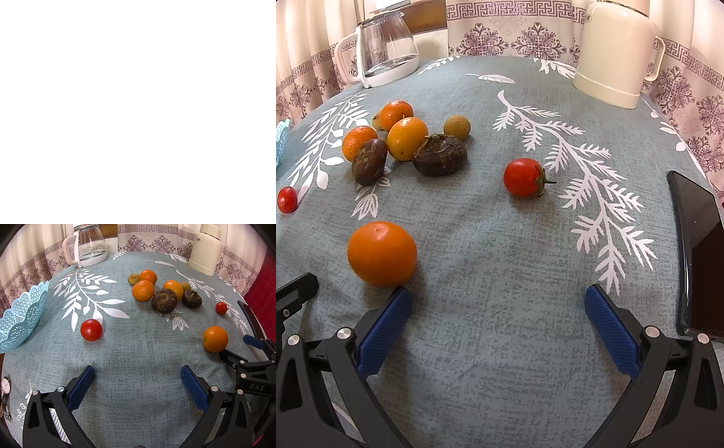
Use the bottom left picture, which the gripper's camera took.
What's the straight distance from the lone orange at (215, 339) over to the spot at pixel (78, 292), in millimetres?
~274 mm

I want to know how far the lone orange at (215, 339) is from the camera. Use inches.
~4.2 in

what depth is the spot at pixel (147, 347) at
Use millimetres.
~128 mm

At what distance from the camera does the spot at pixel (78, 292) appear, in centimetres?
~20.3 cm

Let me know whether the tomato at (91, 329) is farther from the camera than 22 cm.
nope

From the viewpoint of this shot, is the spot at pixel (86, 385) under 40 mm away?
nope

